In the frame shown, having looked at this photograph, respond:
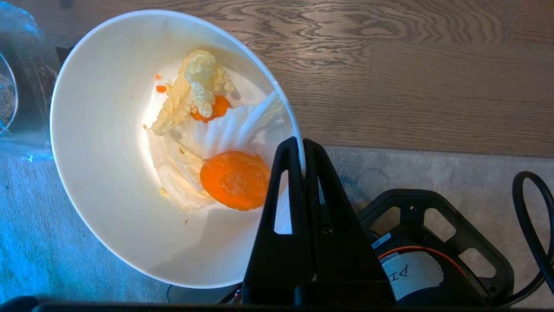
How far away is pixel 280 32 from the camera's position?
2.262 ft

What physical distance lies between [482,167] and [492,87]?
8.00 inches

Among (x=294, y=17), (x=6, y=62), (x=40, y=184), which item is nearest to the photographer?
(x=6, y=62)

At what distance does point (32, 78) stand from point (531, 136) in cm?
110.0

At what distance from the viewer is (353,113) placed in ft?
2.364

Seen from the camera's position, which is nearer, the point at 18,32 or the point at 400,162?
the point at 18,32

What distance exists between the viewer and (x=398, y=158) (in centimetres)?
73.4

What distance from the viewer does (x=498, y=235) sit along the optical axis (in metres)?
0.753

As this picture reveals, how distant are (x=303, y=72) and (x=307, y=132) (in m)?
0.154

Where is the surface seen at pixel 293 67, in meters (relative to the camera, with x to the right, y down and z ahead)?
(0.038, -0.229, 0.707)

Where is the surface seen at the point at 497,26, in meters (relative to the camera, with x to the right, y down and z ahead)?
(0.514, -0.308, 0.645)

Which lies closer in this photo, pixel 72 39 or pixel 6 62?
pixel 6 62

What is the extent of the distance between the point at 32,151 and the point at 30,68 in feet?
0.589

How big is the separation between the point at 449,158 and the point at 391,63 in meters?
0.290

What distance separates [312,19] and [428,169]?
487mm

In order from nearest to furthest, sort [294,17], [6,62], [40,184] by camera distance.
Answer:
[6,62]
[294,17]
[40,184]

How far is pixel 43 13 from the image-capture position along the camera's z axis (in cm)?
73.5

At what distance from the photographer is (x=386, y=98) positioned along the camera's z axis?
2.309 feet

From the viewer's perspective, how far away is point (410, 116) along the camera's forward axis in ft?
2.323

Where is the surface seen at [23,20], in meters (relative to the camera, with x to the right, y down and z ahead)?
(-0.506, -0.272, 0.545)

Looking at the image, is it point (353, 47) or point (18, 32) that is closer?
point (18, 32)

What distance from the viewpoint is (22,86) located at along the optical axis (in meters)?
0.479

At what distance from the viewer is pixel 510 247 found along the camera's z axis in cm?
75.7
